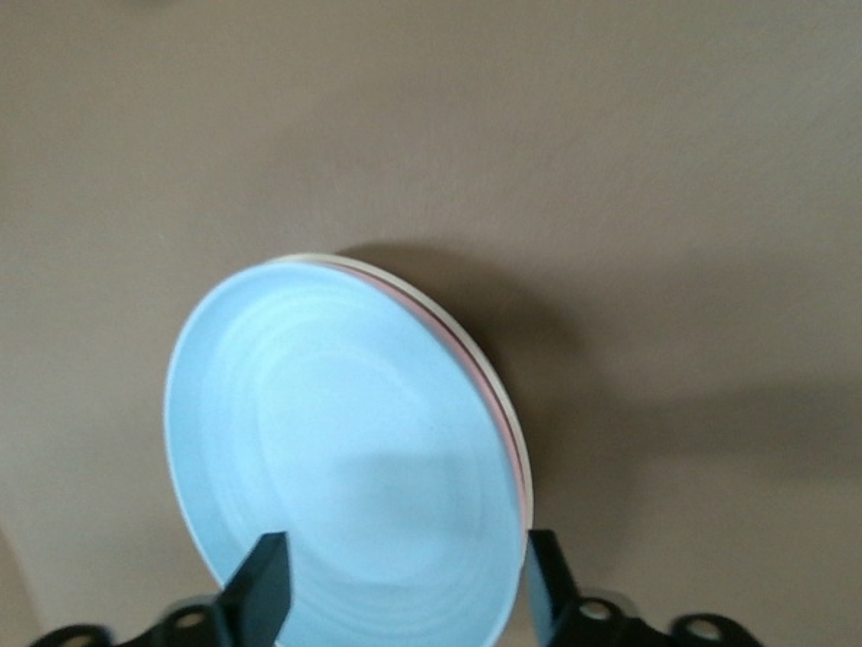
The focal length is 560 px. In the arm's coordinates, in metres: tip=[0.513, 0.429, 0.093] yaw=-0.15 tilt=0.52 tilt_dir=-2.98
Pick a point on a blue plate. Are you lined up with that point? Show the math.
Blue plate: pixel (340, 463)
Where the gripper would land: (492, 464)
Error right in the image ≈ -0.075 m
Error up in the image ≈ -0.016 m
Image right, in the arm's axes = (cos(yaw), sin(yaw)) = (cos(-0.15), sin(-0.15)) = (0.989, -0.149)
Image up, in the arm's axes = (-sin(yaw), cos(yaw)) = (0.149, 0.989)
Move = error right × image right + error up × image up = -0.075 × (0.989, -0.149) + (-0.016) × (0.149, 0.989) = (-0.077, -0.005) m
Goal = tip + move = (0.513, 0.429) + (-0.077, -0.005) = (0.436, 0.424) m
Length of the move = √((-0.077)² + (-0.005)²) = 0.077 m
Lined up (within 0.02 m)? 0.077 ≥ 0.02, so no
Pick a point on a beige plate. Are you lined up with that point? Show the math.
Beige plate: pixel (515, 423)
Where the gripper would land: (492, 464)
Error right in the image ≈ 0.007 m
Error up in the image ≈ 0.016 m
Image right, in the arm's axes = (cos(yaw), sin(yaw)) = (cos(-0.15), sin(-0.15)) = (0.989, -0.149)
Image up, in the arm's axes = (-sin(yaw), cos(yaw)) = (0.149, 0.989)
Move = error right × image right + error up × image up = 0.007 × (0.989, -0.149) + 0.016 × (0.149, 0.989) = (0.009, 0.015) m
Goal = tip + move = (0.513, 0.429) + (0.009, 0.015) = (0.522, 0.444) m
Length of the move = √(0.009² + 0.015²) = 0.017 m
Lined up (within 0.02 m)? 0.017 < 0.02, so yes
